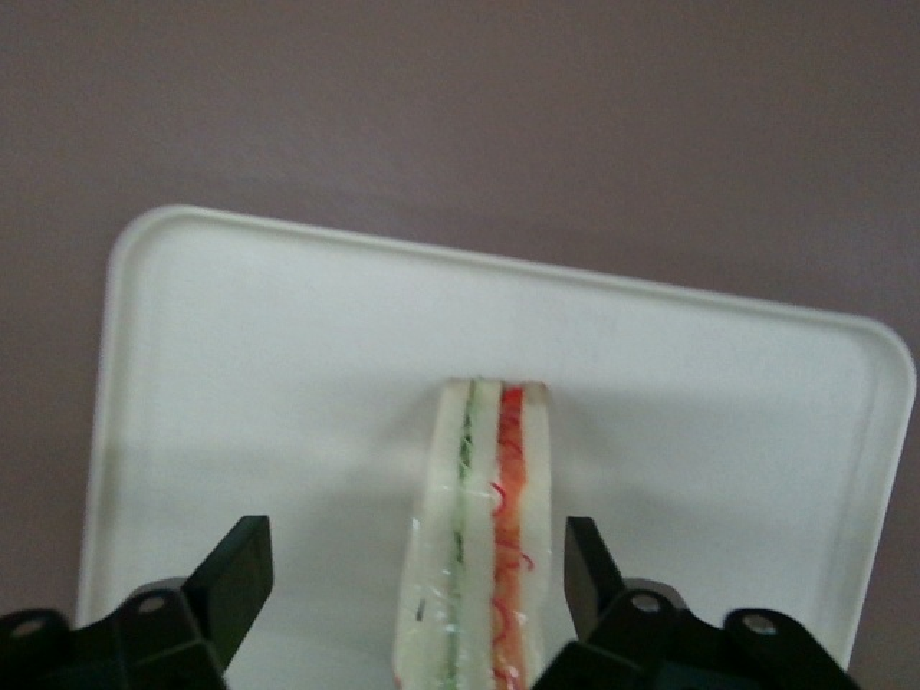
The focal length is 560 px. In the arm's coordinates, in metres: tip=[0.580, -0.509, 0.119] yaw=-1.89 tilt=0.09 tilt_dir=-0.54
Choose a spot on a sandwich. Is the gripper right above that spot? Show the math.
Sandwich: pixel (482, 539)
Where the gripper would land: (430, 468)
Gap right in the image: about 0.020 m
Gap up in the image: about -0.021 m
Image right, in the arm's axes = (cos(yaw), sin(yaw)) = (cos(-1.89), sin(-1.89)) = (-0.314, -0.949)
Image up, in the arm's axes = (-sin(yaw), cos(yaw)) = (0.949, -0.314)
Move = gap right * image right + gap up * image up = 0.020 * (-0.314, -0.949) + (-0.021) * (0.949, -0.314) = (-0.026, -0.012) m
Goal = tip + move = (0.580, -0.509) + (-0.026, -0.012) = (0.554, -0.521) m
Distance to move = sqrt((-0.026)^2 + (-0.012)^2) = 0.029 m
Lined up (within 0.02 m)? 0.029 >= 0.02, so no
